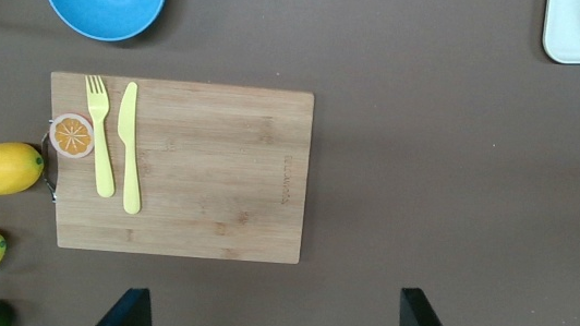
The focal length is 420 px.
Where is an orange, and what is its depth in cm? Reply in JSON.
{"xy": [71, 130], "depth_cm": 53.4}
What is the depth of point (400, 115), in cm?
56.3
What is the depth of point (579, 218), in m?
0.603
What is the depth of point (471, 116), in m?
0.567
